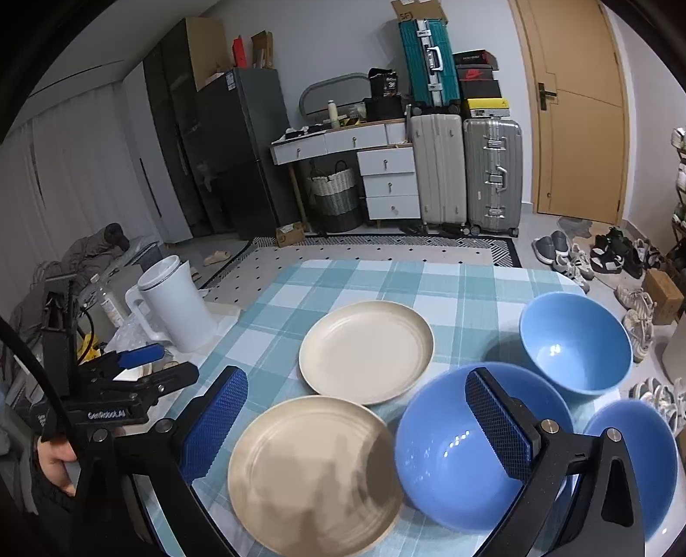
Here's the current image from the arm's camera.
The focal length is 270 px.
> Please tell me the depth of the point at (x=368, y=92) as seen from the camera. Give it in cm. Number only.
189
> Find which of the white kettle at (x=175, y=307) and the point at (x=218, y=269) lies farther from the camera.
point at (x=218, y=269)
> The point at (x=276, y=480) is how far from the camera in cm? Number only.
27
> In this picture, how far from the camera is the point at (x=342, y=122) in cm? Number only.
181
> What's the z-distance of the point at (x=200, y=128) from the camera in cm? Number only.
217
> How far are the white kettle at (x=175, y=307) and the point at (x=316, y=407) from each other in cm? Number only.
53
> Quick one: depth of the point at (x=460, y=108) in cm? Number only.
148
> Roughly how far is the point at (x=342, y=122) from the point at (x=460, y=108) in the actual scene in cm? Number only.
90
